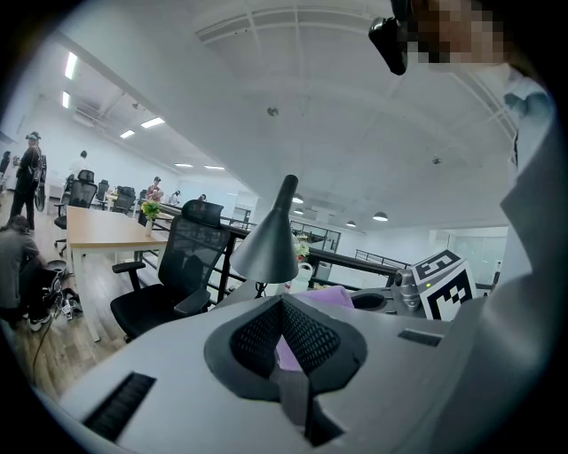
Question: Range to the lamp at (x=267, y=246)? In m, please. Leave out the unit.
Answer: 0.237

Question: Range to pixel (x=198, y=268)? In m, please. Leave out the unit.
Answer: 0.780

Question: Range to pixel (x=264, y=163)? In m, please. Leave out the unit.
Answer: 3.840

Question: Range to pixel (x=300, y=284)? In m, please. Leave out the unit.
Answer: 0.604

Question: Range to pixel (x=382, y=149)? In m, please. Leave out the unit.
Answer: 2.347

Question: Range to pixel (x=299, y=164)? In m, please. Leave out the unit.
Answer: 3.924

